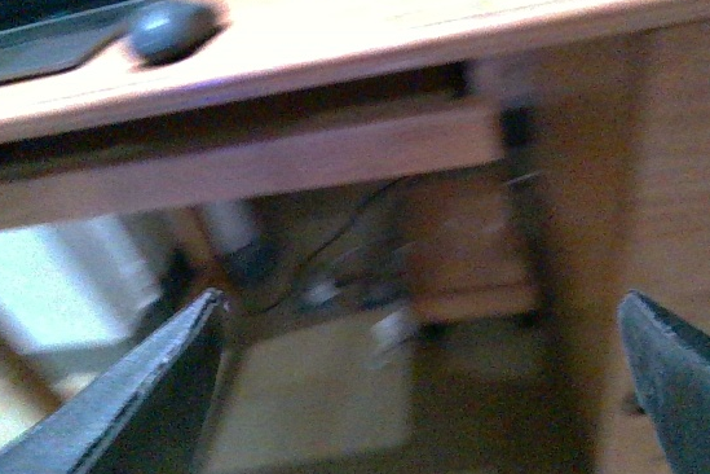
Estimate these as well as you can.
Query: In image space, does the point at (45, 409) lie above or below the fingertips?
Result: The point at (45, 409) appears below the fingertips in the photo.
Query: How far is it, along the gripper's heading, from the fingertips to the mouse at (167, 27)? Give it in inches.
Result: It's 13.3 in.
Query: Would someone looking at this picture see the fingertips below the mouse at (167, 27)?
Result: Yes.
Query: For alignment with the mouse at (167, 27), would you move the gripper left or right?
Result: Left, I think.
